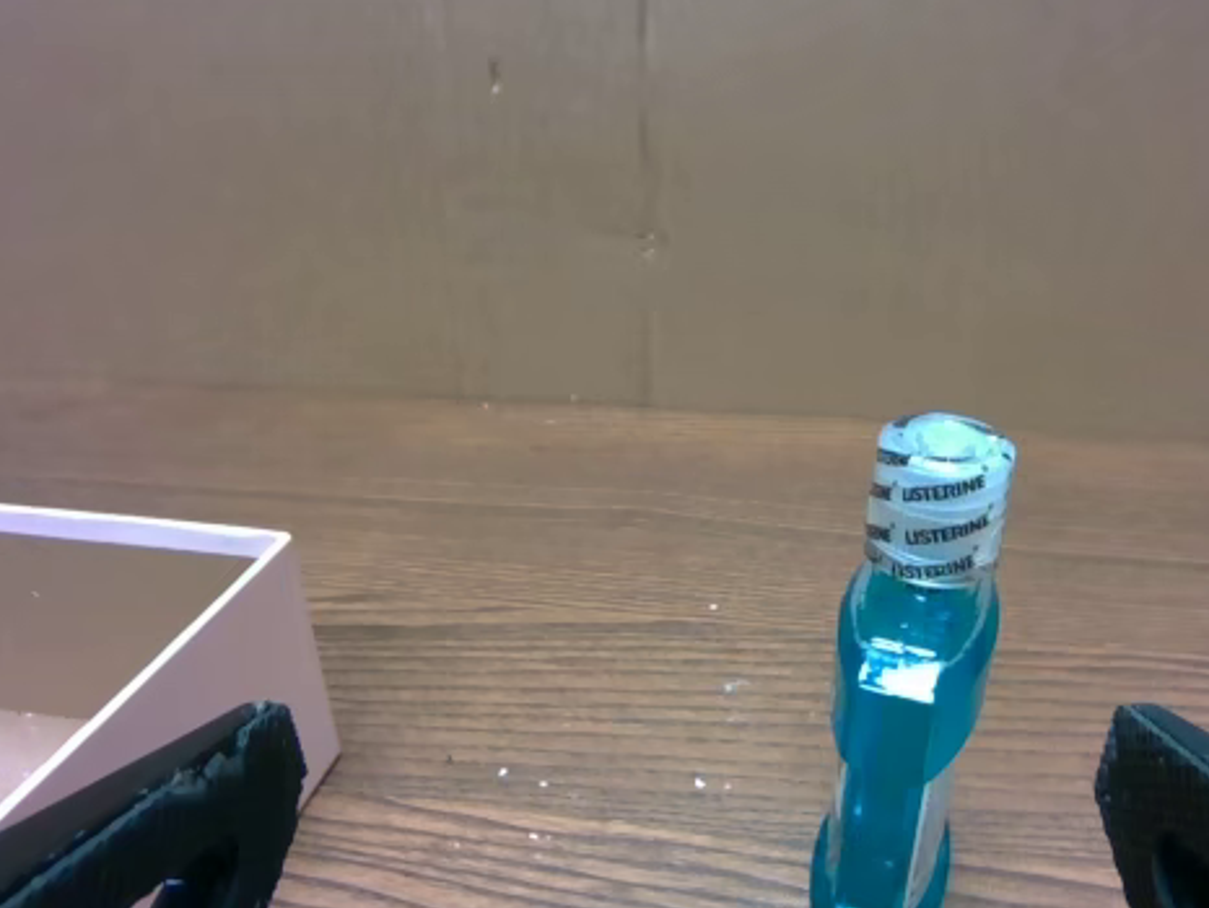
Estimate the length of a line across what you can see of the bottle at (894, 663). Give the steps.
Physical size ≈ 3.7 cm
Opposite edges: (836, 658), (986, 673)
Apparent size = √((986 - 836)² + (673 - 658)²) = 151 px
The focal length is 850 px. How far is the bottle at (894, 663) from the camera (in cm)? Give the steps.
Depth = focal length × physical size / apparent size = 850 × 3.7 / 151 = 20.8 cm
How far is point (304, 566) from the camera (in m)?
0.45
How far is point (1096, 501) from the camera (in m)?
0.52
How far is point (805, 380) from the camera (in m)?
0.62
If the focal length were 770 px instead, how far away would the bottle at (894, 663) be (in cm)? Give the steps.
Depth = focal length × physical size / apparent size = 770 × 3.7 / 151 = 18.9 cm
